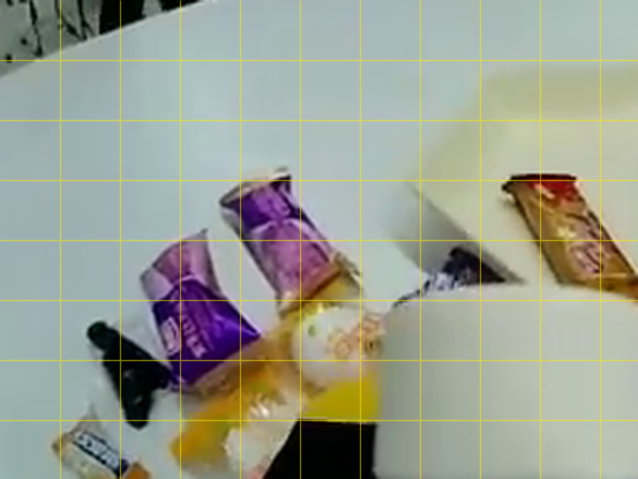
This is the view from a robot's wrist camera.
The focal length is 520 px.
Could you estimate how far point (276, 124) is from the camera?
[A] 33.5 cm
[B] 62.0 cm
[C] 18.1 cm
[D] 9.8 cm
A
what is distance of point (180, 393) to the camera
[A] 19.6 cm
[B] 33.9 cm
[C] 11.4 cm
A
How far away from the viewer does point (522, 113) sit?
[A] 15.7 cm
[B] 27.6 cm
B
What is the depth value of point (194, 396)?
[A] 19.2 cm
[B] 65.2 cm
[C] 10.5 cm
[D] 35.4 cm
A
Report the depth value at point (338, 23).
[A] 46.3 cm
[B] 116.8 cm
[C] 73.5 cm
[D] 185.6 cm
A
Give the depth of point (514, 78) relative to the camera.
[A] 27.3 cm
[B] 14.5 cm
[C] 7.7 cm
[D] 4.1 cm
A
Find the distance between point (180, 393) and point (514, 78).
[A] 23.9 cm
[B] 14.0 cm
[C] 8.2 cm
A
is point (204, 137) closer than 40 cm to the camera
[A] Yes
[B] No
A
